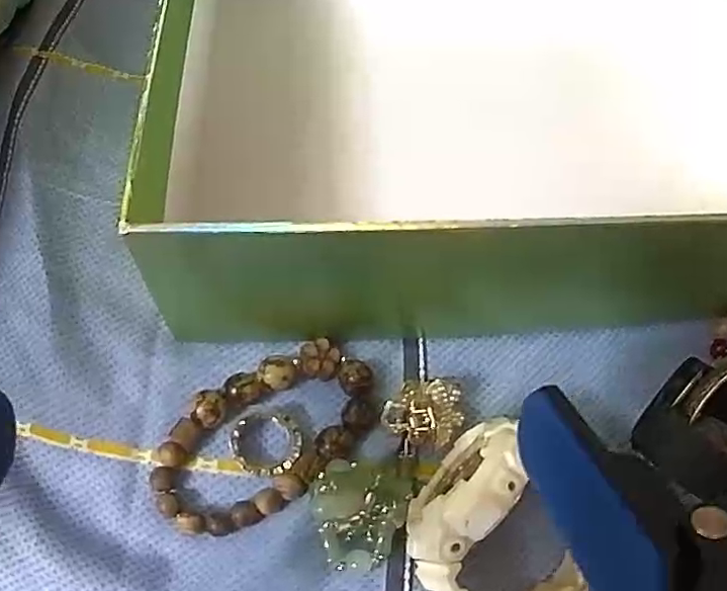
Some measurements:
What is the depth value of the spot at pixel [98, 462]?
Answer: 17.5 centimetres
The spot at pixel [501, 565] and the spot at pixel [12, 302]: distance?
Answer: 18.3 centimetres
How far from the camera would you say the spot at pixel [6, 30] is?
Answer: 23.9 centimetres
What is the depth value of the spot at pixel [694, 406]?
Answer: 16.9 centimetres
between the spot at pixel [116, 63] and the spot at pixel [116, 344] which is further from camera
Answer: the spot at pixel [116, 63]
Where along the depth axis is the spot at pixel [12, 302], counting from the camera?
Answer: 19.2 centimetres
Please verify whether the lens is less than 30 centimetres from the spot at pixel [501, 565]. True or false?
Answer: true
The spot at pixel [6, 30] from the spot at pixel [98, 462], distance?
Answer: 20.8 centimetres
